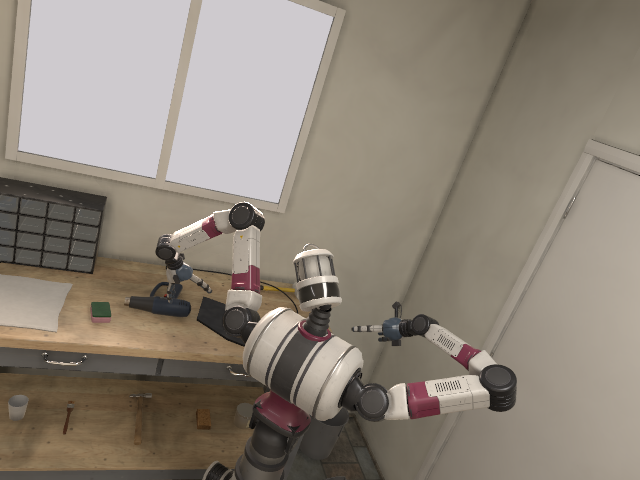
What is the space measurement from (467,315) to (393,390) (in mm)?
1101

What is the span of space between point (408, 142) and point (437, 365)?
1128 millimetres

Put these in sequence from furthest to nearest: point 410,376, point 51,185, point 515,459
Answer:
point 410,376 > point 51,185 > point 515,459

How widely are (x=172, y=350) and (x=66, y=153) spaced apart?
0.937m

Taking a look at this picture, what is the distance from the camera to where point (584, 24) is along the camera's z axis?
198.0 cm

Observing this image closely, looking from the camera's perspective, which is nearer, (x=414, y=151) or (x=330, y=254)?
(x=330, y=254)

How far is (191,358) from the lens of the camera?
6.017ft

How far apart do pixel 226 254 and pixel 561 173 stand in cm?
153.8

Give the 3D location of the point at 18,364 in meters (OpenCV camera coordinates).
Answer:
(-1.053, 0.435, 1.714)

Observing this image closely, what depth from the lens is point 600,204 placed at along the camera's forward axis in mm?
1779

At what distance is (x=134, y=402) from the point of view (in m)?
2.386

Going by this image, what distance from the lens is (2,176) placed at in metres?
1.998

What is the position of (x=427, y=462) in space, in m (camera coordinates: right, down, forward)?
(0.526, 1.089, 2.402)

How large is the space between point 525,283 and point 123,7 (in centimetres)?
191.5

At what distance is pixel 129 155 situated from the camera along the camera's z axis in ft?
6.857

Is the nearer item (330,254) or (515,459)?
(330,254)

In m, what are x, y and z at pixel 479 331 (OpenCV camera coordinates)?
(0.728, 0.418, 2.242)

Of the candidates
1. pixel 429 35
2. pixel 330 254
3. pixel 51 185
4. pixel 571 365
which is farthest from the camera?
pixel 429 35

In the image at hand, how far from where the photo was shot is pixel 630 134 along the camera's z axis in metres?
1.715

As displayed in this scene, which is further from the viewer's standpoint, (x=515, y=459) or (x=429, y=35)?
(x=429, y=35)

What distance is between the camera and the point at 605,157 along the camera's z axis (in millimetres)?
1776

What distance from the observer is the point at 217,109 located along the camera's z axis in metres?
2.107

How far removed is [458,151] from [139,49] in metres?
1.573
